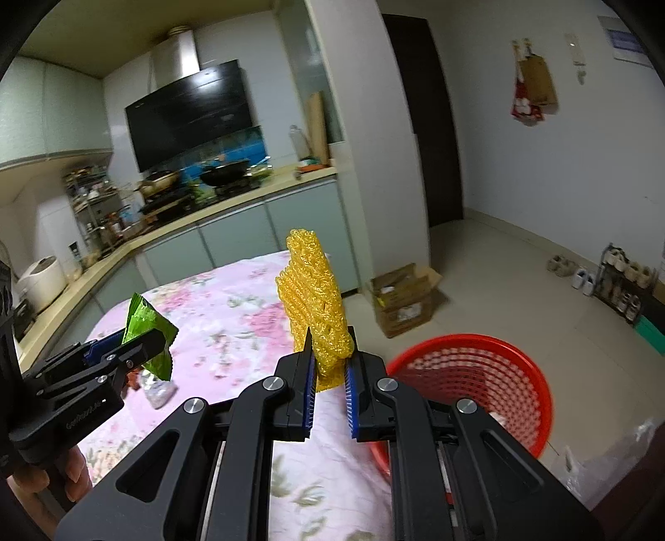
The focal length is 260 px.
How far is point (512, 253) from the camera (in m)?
1.508
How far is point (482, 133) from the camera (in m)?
1.593
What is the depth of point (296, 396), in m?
0.073
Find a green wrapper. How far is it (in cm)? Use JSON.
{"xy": [144, 318], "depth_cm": 15.1}
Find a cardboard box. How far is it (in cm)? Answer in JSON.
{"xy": [402, 294], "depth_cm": 111.3}
